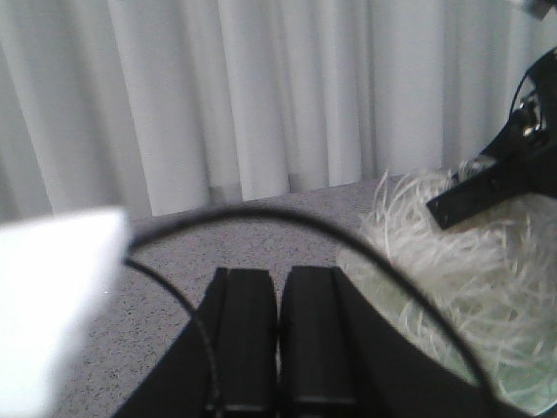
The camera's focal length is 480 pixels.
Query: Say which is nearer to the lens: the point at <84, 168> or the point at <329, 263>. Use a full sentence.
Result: Of the point at <329, 263> and the point at <84, 168>, the one nearer the lens is the point at <329, 263>.
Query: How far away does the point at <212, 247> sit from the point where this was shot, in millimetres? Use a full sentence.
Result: In this image, the depth of the point at <212, 247> is roughly 584 mm.
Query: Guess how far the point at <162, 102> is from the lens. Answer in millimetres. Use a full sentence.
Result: The range from the camera to the point at <162, 102> is 629 mm.
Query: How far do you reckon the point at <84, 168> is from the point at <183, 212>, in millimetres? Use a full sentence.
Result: From the point at <84, 168> to the point at <183, 212> it is 151 mm.
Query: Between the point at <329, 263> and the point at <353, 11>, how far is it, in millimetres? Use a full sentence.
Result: The estimated distance from the point at <329, 263> to the point at <353, 11> is 345 mm.
